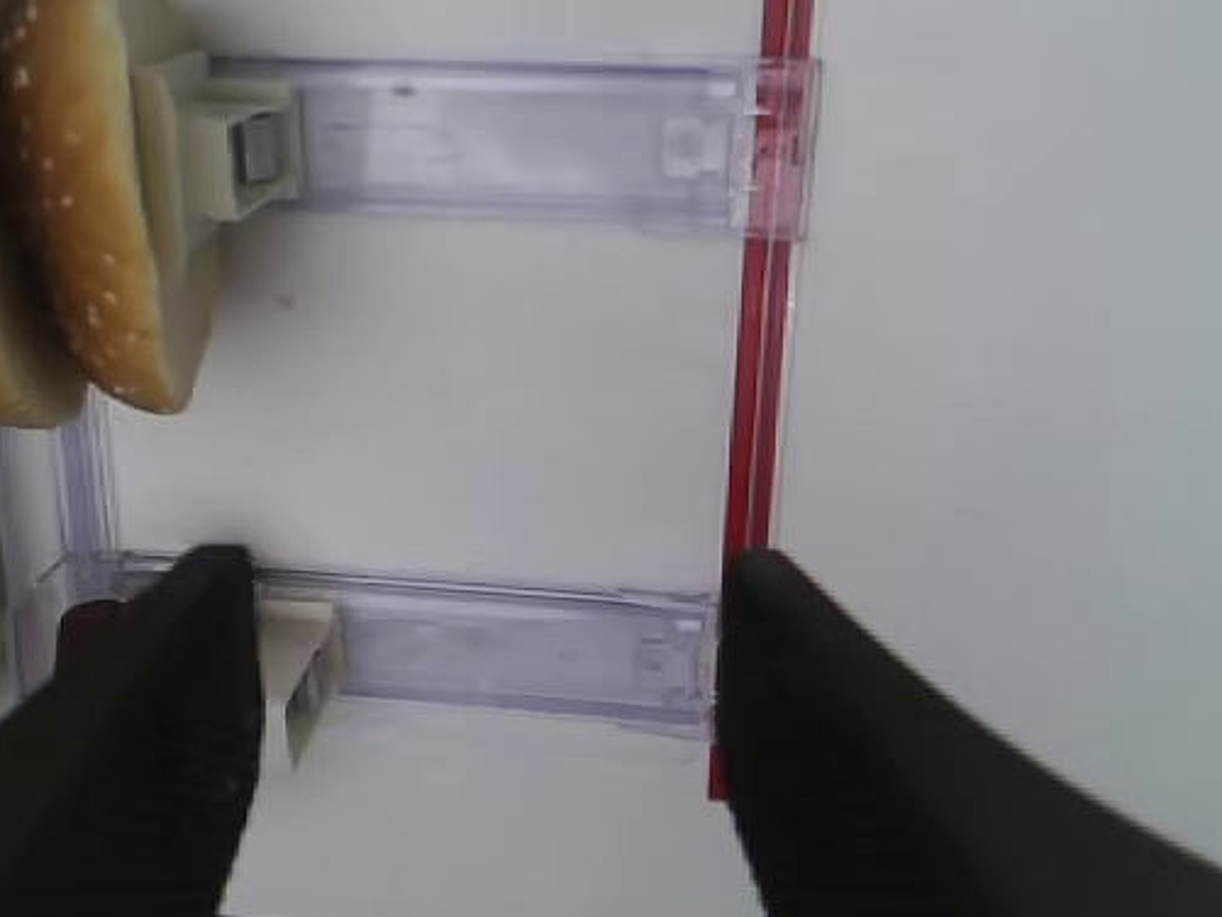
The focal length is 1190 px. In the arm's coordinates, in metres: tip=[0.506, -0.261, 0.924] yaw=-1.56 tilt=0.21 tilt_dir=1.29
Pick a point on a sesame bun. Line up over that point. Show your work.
Sesame bun: at (25, 167)
Spot straight below the gripper: (624, 246)
Offset right in the picture ≈ -0.093 m
Offset up in the picture ≈ 0.029 m
Picture right, in the arm's axes = (cos(yaw), sin(yaw)) = (cos(-1.56), sin(-1.56)) = (0.011, -1.000)
Picture up, in the arm's axes = (-sin(yaw), cos(yaw)) = (1.000, 0.011)
Move = offset right · picture right + offset up · picture up = -0.093 · (0.011, -1.000) + 0.029 · (1.000, 0.011) = (0.028, 0.093) m
Target = tip + move = (0.506, -0.261) + (0.028, 0.093) = (0.534, -0.168) m
Distance to move = √(0.028² + 0.093²) = 0.097 m
Lined up before the move (within 0.02 m)? 0.097 ≥ 0.02, so no
